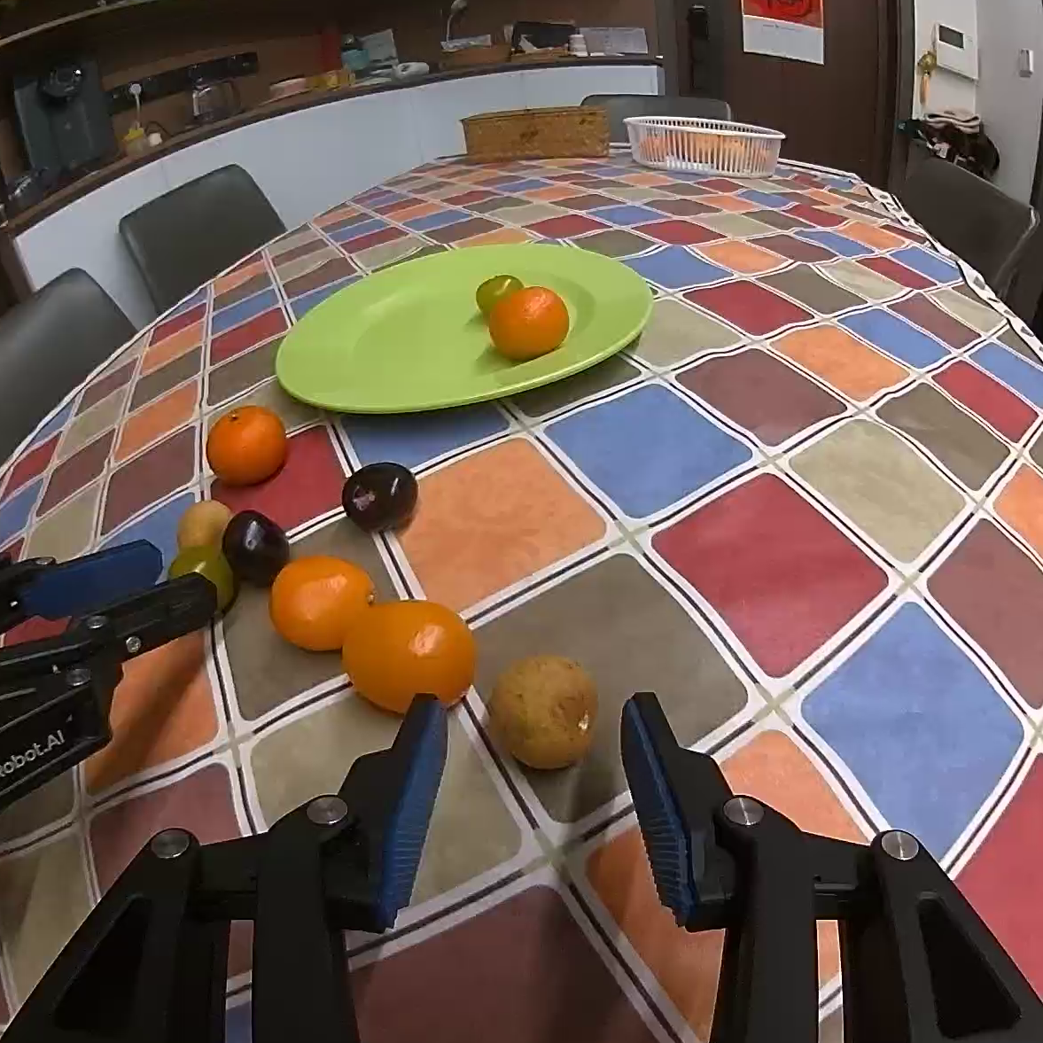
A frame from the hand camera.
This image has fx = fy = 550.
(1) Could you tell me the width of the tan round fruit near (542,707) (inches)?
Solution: 1.1 inches or so.
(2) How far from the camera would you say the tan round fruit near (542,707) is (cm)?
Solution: About 12.8 centimetres.
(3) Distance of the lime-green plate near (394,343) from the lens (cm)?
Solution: It's roughly 29.7 centimetres from the lens.
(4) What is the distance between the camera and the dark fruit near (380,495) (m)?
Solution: It's 0.189 metres away.
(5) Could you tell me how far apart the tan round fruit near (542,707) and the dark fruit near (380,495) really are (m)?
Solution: Around 0.102 metres, point to point.
